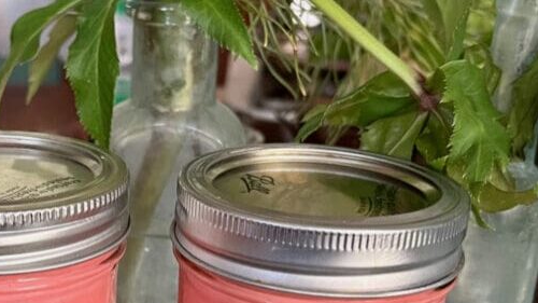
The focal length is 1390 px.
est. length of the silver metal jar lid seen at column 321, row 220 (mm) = 72
